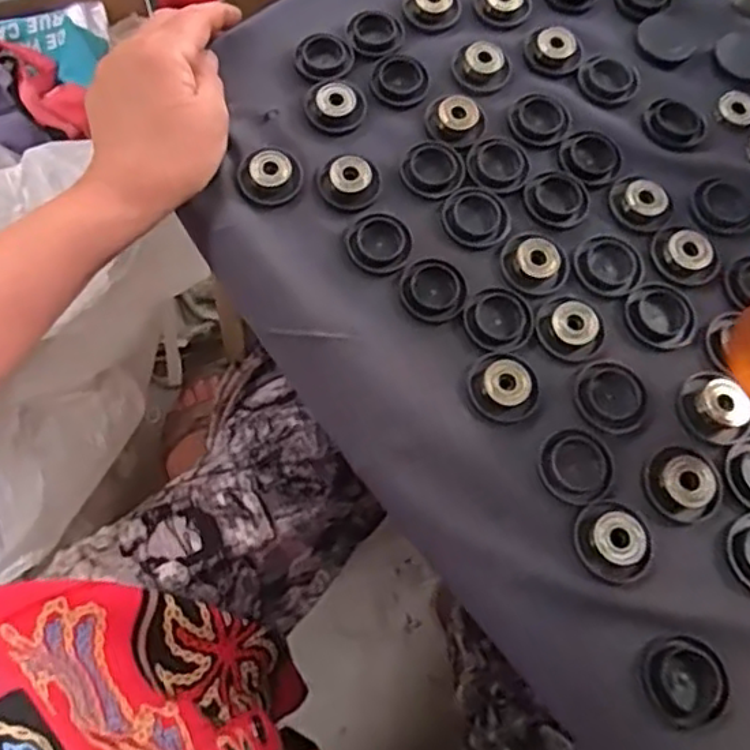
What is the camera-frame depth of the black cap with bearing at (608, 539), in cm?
33.5
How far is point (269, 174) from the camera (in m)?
0.402
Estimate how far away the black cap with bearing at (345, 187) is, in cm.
40.7
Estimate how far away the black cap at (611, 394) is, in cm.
36.6
